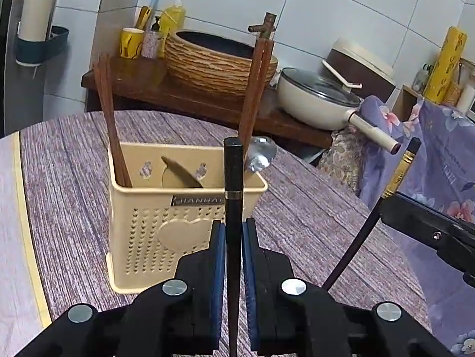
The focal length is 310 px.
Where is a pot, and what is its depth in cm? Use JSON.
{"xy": [317, 99], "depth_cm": 85.3}
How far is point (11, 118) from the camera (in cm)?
69.9
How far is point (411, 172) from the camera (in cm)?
97.0
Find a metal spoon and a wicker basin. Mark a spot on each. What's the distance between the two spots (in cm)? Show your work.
Metal spoon: pixel (262, 153), depth ≈ 30.9 cm
Wicker basin: pixel (216, 64), depth ≈ 83.4 cm
Difference in the image plane ≈ 25.3 cm
Depth difference = 83.4 - 30.9 = 52.5 cm
Total distance = sqrt(difference in the image plane^2 + depth difference^2) = sqrt(25.3^2 + 52.5^2) = 58.3 cm
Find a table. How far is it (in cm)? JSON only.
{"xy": [72, 174], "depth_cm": 42.5}
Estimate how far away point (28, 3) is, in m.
0.548
